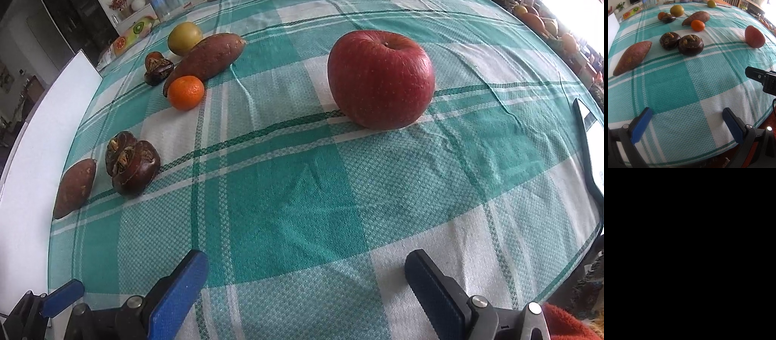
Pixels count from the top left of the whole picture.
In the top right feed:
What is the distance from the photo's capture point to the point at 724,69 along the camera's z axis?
0.458ft

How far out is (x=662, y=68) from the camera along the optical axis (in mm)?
136

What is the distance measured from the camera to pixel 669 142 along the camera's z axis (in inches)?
3.60

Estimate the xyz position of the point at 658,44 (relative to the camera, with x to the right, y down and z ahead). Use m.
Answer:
(-0.073, -0.088, 0.161)

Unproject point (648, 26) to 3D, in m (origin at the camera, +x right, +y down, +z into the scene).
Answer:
(-0.135, -0.186, 0.200)

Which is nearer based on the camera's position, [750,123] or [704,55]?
[750,123]

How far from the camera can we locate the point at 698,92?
0.400 ft

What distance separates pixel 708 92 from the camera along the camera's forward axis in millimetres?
122

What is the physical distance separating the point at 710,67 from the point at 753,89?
0.09m

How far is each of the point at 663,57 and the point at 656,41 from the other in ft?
0.19

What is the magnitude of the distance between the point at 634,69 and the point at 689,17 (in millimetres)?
187

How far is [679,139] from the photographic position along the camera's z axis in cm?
9.5

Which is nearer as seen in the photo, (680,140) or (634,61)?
(680,140)

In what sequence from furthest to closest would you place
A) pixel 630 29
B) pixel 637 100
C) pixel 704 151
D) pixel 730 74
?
pixel 630 29
pixel 730 74
pixel 637 100
pixel 704 151

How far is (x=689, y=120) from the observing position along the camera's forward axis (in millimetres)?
106

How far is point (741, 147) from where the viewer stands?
44 millimetres

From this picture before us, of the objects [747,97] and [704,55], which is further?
[704,55]

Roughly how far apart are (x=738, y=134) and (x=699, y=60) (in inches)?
4.91

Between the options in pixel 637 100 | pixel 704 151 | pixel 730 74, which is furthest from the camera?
pixel 730 74

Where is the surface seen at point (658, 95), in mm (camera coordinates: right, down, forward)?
(-49, 17, 117)

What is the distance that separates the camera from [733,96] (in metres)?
0.12

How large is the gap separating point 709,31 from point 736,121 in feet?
0.68

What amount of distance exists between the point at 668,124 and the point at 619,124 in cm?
9.1
